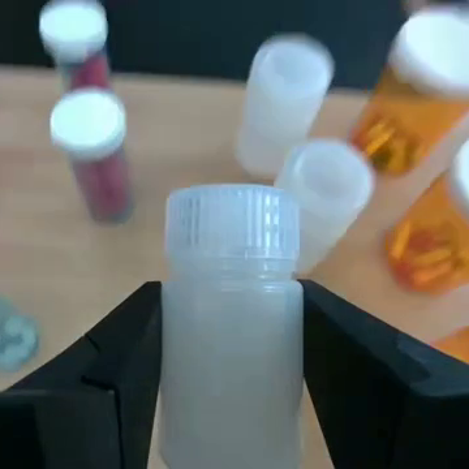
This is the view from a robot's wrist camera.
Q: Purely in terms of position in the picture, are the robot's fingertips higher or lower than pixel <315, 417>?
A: higher
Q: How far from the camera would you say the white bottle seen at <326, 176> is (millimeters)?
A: roughly 144 millimeters
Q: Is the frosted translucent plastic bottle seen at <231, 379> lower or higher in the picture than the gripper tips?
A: lower
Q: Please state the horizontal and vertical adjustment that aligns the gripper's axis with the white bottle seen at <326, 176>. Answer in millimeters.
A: right: 34 millimeters, up: 23 millimeters
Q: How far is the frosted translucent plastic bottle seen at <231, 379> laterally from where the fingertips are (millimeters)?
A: left: 3 millimeters
